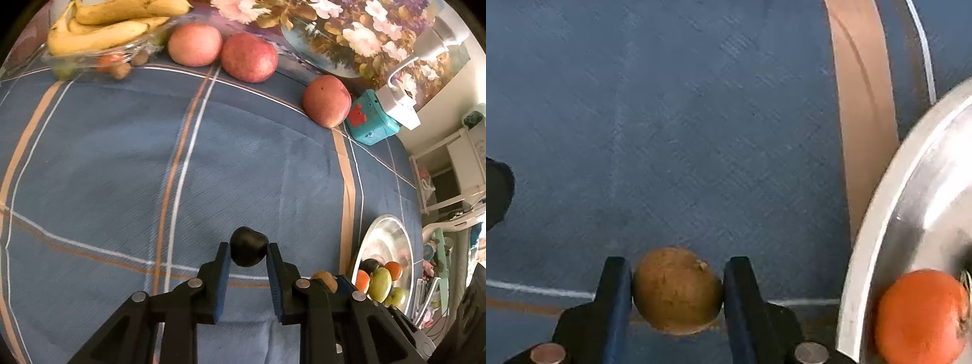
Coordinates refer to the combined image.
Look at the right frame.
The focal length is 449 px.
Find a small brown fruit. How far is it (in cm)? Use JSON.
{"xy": [676, 291], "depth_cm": 12.0}
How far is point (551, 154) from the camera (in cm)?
18.6
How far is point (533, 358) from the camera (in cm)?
7.6
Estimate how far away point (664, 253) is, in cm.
12.7
